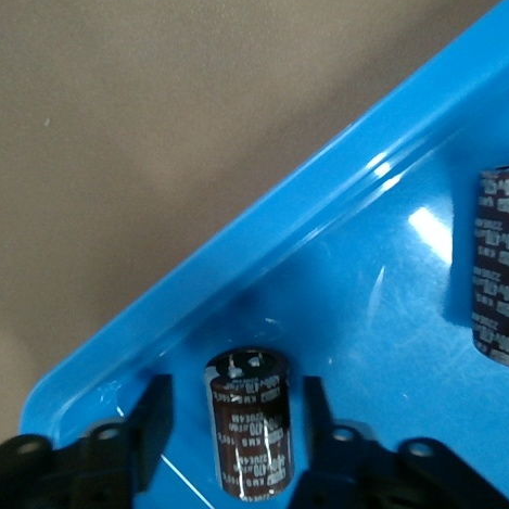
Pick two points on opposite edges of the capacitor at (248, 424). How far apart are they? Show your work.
Physical size ≈ 2.7 cm
Edges: (212, 426), (290, 422)
Size in pixels = √((290 - 212)² + (426 - 422)²) = 78 px
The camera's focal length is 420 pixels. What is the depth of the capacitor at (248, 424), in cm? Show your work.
Depth = focal length · physical size / size in pixels = 420 · 2.7 / 78 = 14.5 cm
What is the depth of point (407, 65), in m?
0.14
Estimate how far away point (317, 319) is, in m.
0.16
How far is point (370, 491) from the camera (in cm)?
10.4
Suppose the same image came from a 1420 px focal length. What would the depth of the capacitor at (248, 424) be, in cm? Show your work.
Depth = focal length · physical size / size in pixels = 1420 · 2.7 / 78 = 49.2 cm
